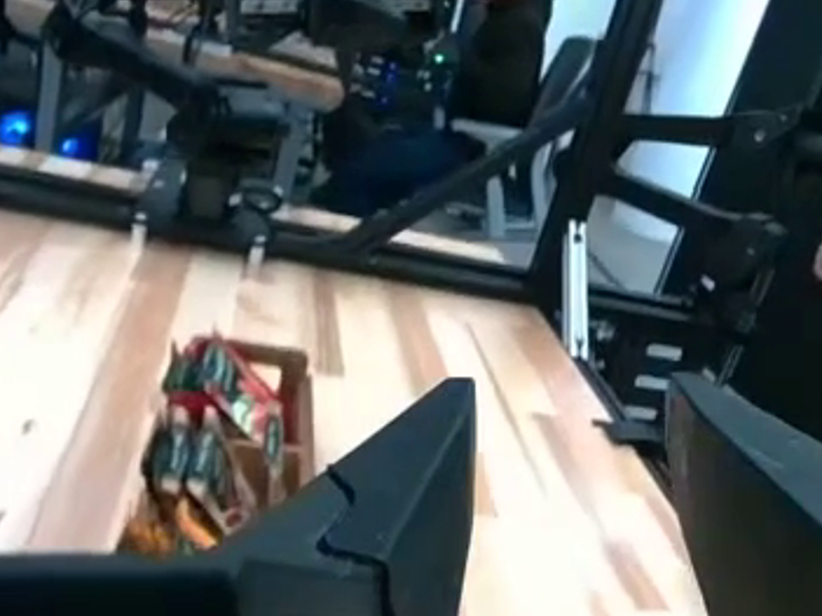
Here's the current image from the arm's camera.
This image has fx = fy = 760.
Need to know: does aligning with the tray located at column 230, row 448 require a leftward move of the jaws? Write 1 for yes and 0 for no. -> 1
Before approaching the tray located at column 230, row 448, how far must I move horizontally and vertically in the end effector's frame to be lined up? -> Left 14.2 centimetres and down 14.1 centimetres.
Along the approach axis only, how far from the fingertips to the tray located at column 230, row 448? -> About 21.2 centimetres.
